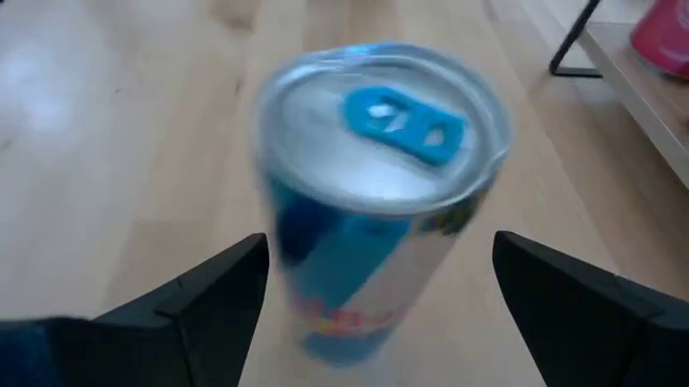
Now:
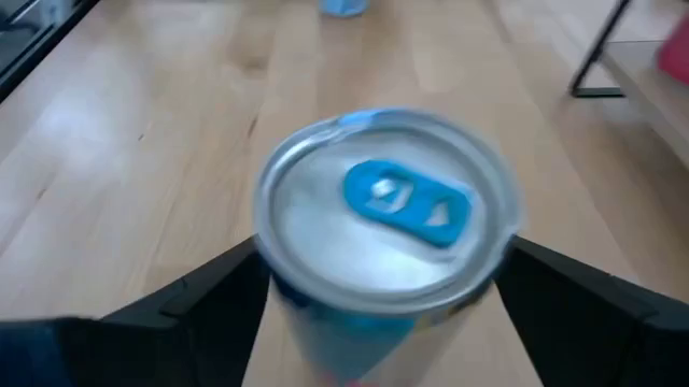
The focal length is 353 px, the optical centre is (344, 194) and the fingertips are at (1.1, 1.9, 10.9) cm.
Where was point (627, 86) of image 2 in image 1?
[603, 64]
